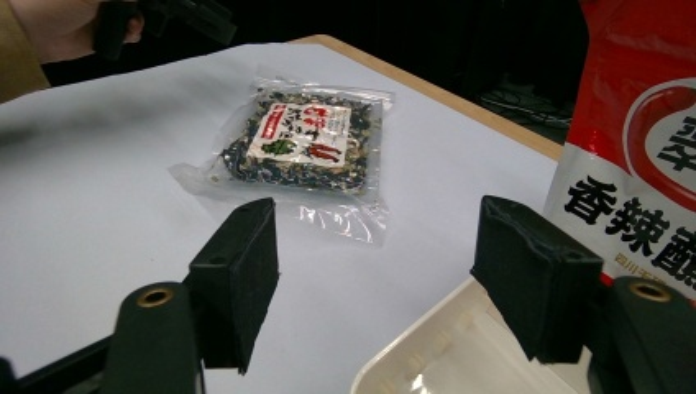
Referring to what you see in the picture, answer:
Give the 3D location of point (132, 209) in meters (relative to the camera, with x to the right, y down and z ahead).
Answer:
(-0.197, 0.011, 0.324)

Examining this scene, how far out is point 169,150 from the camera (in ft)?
1.28

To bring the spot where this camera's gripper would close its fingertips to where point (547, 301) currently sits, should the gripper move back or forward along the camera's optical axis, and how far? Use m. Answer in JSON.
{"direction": "back", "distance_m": 0.042}

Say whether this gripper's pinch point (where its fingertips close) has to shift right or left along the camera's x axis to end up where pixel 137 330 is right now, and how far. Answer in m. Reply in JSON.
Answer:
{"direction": "left", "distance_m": 0.042}

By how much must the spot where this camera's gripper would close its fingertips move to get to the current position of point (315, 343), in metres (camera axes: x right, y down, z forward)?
(-0.030, 0.094, 0.131)

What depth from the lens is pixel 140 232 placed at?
0.30 m

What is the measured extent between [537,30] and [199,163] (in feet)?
6.80

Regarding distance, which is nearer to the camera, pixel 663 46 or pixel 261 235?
pixel 261 235

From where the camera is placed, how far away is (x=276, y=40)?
1465 millimetres

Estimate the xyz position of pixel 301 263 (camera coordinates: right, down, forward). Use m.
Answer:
(-0.038, 0.054, 0.291)

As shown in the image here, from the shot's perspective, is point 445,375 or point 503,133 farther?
point 503,133

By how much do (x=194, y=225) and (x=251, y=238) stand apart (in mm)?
264

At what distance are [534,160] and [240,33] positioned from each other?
124.4 centimetres

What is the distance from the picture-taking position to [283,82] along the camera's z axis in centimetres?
49.6

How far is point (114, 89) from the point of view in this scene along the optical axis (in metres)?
0.48

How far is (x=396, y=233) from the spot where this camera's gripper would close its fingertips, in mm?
211

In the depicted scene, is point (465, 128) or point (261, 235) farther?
point (465, 128)

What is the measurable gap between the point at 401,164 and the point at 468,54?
140.4cm

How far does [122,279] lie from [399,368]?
0.708 ft

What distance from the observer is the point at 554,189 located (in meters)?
0.24

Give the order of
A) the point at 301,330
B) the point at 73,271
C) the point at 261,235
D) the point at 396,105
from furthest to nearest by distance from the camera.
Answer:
the point at 396,105
the point at 73,271
the point at 301,330
the point at 261,235

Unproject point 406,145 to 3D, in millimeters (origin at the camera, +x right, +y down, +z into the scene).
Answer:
(69, -61, 419)

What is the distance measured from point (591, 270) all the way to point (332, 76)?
0.52m

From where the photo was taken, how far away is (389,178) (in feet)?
1.23

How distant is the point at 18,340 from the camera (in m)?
0.23

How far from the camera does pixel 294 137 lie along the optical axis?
391mm

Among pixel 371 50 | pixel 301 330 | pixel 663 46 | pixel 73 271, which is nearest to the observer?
pixel 663 46
